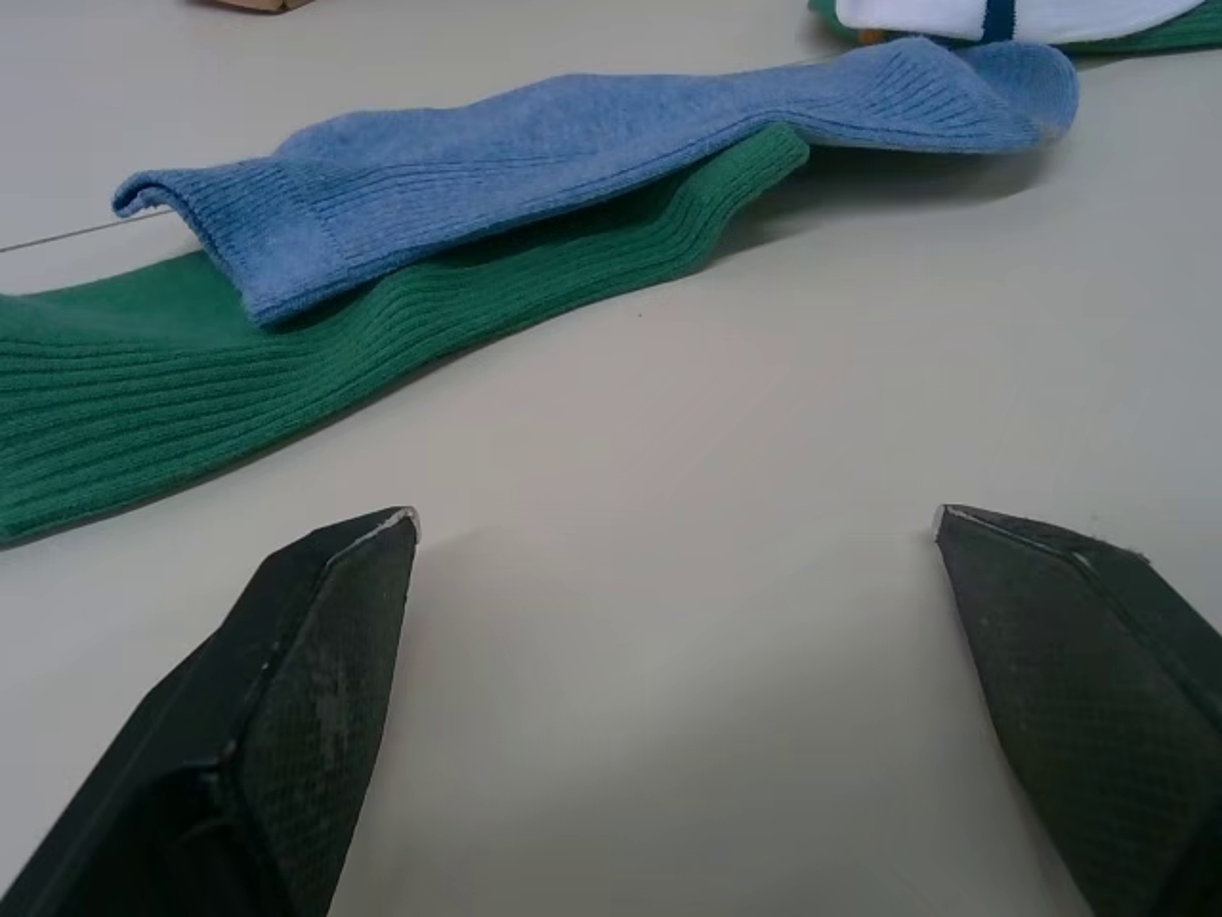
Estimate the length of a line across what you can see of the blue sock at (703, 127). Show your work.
Real size ≈ 19.9 cm
Endpoints: (203, 243), (1052, 47)
Size in pixels = √((1052 - 203)² + (243 - 47)²) = 871 px
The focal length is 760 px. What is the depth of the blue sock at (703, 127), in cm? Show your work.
Distance = focal length × real size / size in pixels = 760 × 19.9 / 871 = 17.4 cm
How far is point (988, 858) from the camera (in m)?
0.081
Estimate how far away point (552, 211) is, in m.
0.155
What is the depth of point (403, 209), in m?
0.163
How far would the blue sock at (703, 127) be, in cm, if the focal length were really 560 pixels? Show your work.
Distance = focal length × real size / size in pixels = 560 × 19.9 / 871 = 12.8 cm
